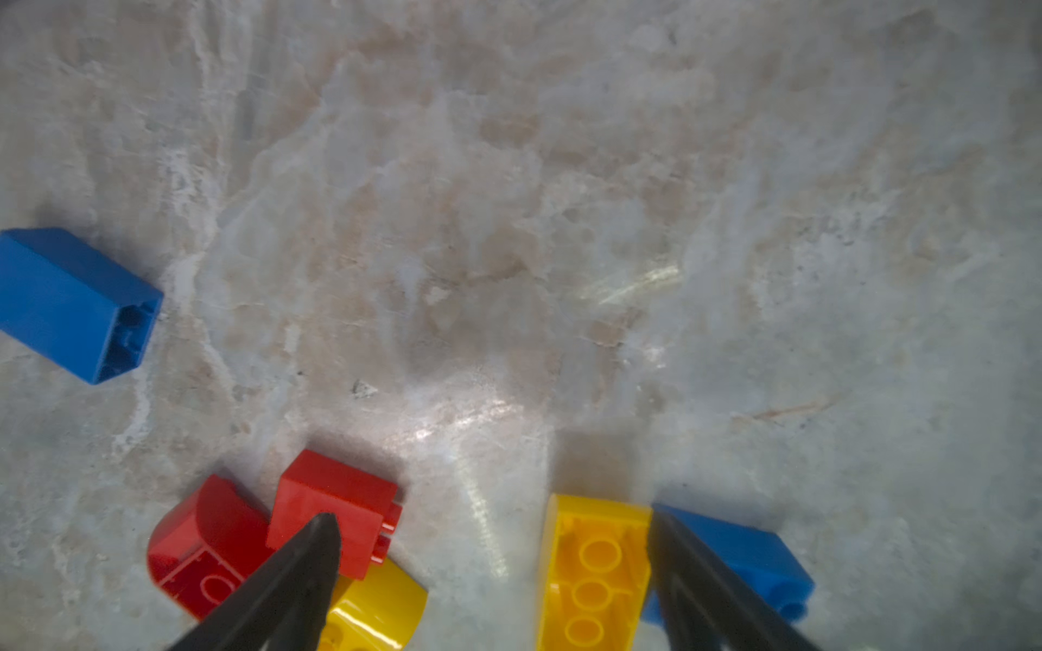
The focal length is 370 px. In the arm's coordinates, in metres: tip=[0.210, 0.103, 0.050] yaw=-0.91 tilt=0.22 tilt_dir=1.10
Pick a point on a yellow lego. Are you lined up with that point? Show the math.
Yellow lego: at (595, 570)
Where the gripper would land: (502, 443)
Gap right in the picture ~ 0.032 m
Gap up in the picture ~ -0.031 m
Picture right, in the arm's axes = (cos(yaw), sin(yaw)) = (cos(-0.91), sin(-0.91)) = (0.614, -0.790)
Picture up, in the arm's axes = (-sin(yaw), cos(yaw)) = (0.790, 0.614)
Move = gap right * picture right + gap up * picture up = 0.032 * (0.614, -0.790) + (-0.031) * (0.790, 0.614) = (-0.005, -0.044) m
Goal = tip + move = (0.210, 0.103) + (-0.005, -0.044) = (0.205, 0.059) m
Length of the move = sqrt((-0.005)**2 + (-0.044)**2) = 0.044 m
Lined up (within 0.02 m)? 0.044 >= 0.02, so no
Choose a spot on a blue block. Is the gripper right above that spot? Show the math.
Blue block: at (77, 308)
Where the gripper would land: (502, 443)
Gap right in the picture ~ -0.131 m
Gap up in the picture ~ 0.048 m
Picture right, in the arm's axes = (cos(yaw), sin(yaw)) = (cos(-0.91), sin(-0.91)) = (0.614, -0.790)
Picture up, in the arm's axes = (-sin(yaw), cos(yaw)) = (0.790, 0.614)
Move = gap right * picture right + gap up * picture up = -0.131 * (0.614, -0.790) + 0.048 * (0.790, 0.614) = (-0.043, 0.133) m
Goal = tip + move = (0.210, 0.103) + (-0.043, 0.133) = (0.167, 0.236) m
Length of the move = sqrt((-0.043)**2 + 0.133**2) = 0.140 m
Lined up (within 0.02 m)? 0.140 >= 0.02, so no
